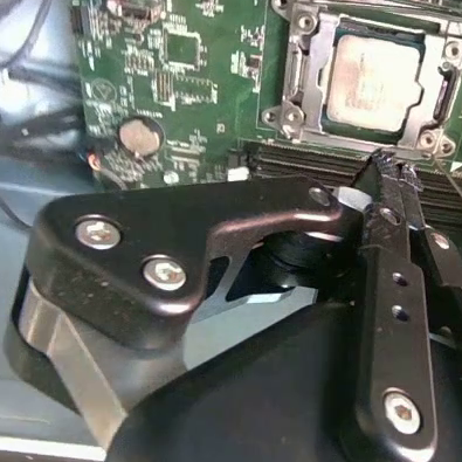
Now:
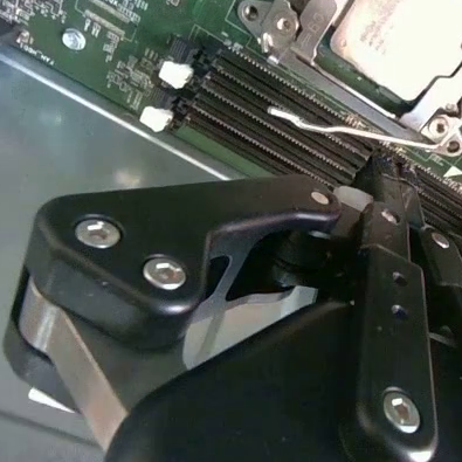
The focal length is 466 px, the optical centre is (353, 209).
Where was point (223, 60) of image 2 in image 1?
[265, 153]
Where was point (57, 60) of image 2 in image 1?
hidden
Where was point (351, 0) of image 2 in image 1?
[329, 84]
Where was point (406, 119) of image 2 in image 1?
[402, 144]
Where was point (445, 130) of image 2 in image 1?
[432, 140]
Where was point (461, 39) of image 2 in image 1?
[413, 76]
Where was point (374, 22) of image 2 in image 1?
[350, 91]
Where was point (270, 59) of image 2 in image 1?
[294, 141]
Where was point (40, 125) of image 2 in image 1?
hidden
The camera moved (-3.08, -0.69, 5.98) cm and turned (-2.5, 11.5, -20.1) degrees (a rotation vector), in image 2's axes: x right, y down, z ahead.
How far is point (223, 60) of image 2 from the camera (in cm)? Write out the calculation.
In image 1: (265, 153)
Lens distortion: small
Without the rotation = (265, 153) rotated by (2.5, -11.5, 20.1) degrees = (194, 83)
Parallax in x = 194 - 223 = -29 px
Pixels from centre = 194 - 353 = -159 px
Depth = (focal length * move right - pixels from centre * move ahead) / parallax = (466 * (-3.08) - (-159) * 5.98) / (-29) = (-1435.28 - (-950.82)) / (-29) = -484.46 / (-29) = 16.7 cm
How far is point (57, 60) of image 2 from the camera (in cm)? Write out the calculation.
In image 1: hidden, so can't triangulate
Depth ~ 17.9 cm
